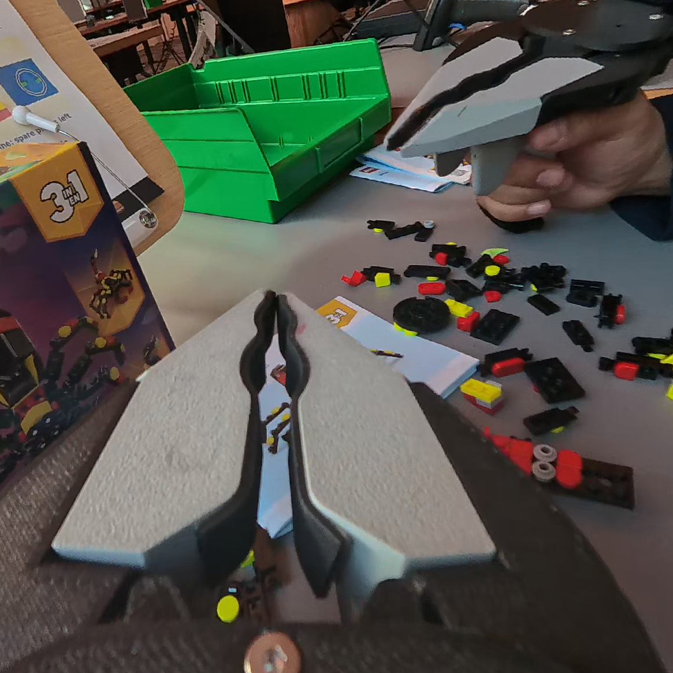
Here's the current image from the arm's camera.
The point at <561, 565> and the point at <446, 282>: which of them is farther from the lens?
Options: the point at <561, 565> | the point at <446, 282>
the point at <446, 282>
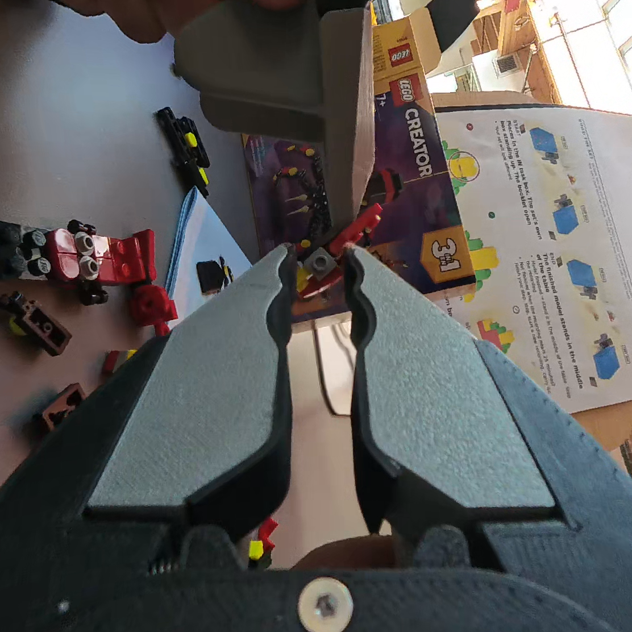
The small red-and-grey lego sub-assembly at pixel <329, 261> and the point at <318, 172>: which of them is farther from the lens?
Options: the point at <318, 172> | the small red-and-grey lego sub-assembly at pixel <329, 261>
the point at <318, 172>
